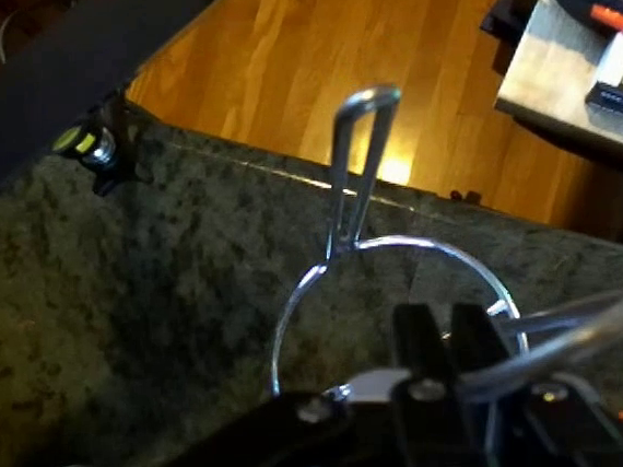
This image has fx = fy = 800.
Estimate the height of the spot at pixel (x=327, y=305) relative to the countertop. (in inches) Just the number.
0.0
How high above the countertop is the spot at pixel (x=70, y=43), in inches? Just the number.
8.9
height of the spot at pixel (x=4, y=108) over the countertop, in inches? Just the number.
8.9
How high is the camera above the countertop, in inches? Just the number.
19.9
